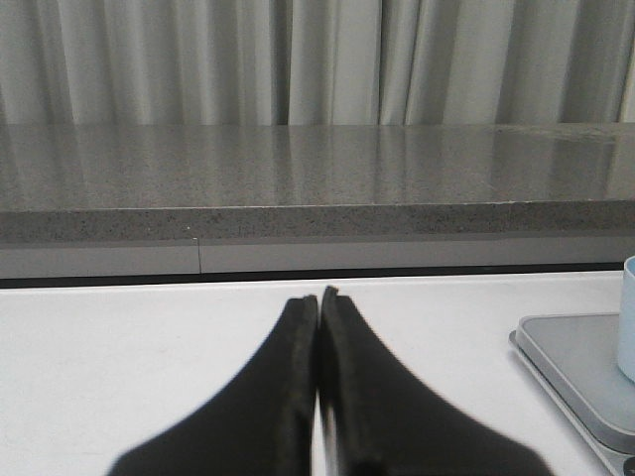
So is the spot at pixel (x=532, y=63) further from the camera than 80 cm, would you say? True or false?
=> true
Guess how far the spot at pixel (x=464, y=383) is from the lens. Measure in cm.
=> 41.3 cm
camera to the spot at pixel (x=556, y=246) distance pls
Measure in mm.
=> 614 mm
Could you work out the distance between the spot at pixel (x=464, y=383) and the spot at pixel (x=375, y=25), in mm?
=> 888 mm
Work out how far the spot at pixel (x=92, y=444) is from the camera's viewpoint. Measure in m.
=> 0.348 m
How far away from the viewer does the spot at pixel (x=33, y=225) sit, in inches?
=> 21.2 in
